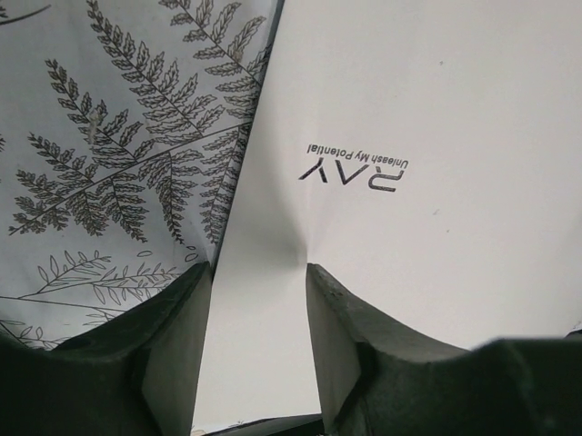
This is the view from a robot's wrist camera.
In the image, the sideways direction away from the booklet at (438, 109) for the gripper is left.
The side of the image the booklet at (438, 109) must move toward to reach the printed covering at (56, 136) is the left.
